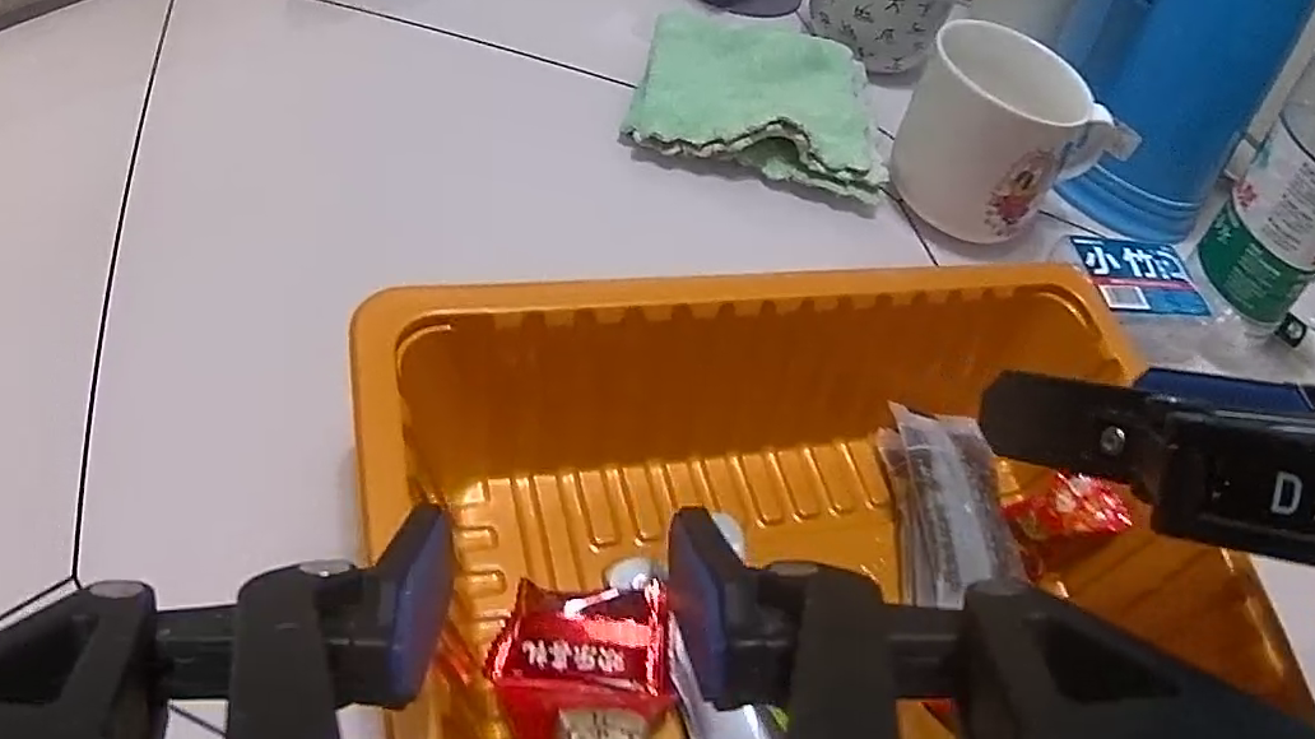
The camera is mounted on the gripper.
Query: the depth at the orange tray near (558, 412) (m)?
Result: The depth is 0.298 m.
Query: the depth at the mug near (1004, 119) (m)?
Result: The depth is 0.373 m.
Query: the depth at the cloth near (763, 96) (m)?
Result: The depth is 0.445 m.
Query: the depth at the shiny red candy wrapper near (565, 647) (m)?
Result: The depth is 0.254 m.
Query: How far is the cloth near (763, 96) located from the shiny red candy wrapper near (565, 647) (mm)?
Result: Straight line: 289 mm.
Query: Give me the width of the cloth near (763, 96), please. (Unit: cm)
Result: Probably around 11.5 cm.
